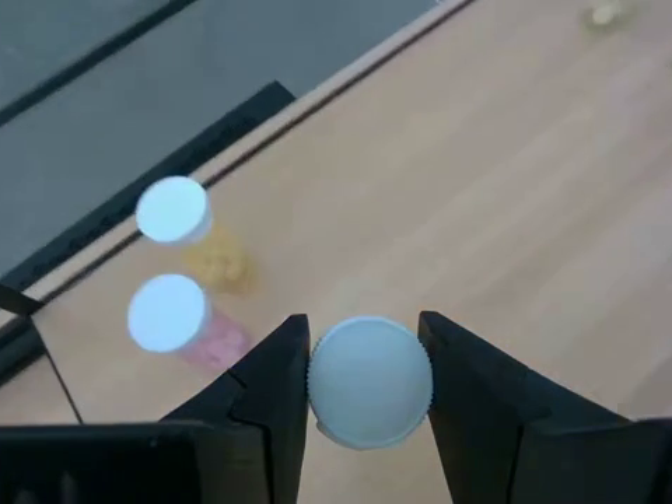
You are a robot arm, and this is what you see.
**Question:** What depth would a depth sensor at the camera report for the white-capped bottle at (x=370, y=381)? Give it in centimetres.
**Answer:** Roughly 9.1 centimetres

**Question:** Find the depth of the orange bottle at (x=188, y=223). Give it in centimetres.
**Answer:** Roughly 15.4 centimetres

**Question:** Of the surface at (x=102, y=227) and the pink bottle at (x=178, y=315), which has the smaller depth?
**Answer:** The pink bottle at (x=178, y=315)

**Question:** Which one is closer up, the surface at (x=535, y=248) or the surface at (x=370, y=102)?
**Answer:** The surface at (x=535, y=248)

